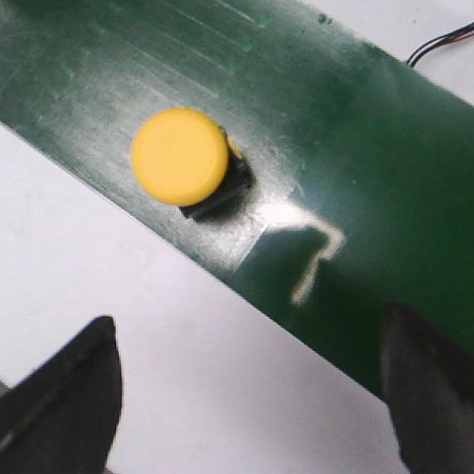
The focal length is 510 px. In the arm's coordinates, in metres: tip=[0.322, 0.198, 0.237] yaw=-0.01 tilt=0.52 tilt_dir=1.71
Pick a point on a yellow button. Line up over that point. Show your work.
Yellow button: at (180, 150)
Spot straight below the gripper: (276, 318)
Offset right in the picture ~ -0.029 m
Offset up in the picture ~ 0.064 m
Picture right, in the arm's axes = (cos(yaw), sin(yaw)) = (cos(-0.01), sin(-0.01)) = (1.000, -0.010)
Picture up, in the arm's axes = (-sin(yaw), cos(yaw)) = (0.010, 1.000)
Move = offset right * picture right + offset up * picture up = -0.029 * (1.000, -0.010) + 0.064 * (0.010, 1.000) = (-0.028, 0.064) m
New position = tip + move = (0.322, 0.198) + (-0.028, 0.064) = (0.294, 0.262) m
Length of the move = sqrt((-0.028)**2 + 0.064**2) = 0.070 m
Lined up already (within 0.02 m)? 0.070 >= 0.02, so no
